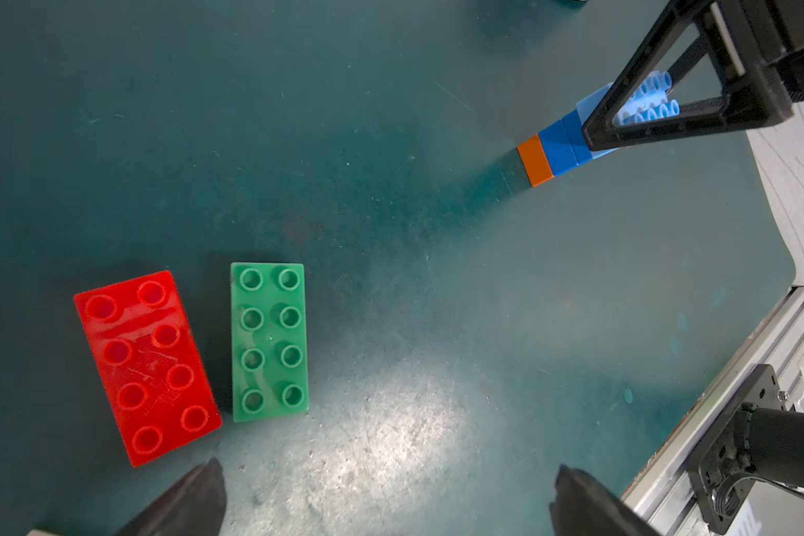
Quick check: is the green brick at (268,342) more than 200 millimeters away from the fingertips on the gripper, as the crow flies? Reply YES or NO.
NO
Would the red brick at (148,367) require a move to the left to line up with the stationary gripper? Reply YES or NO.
NO
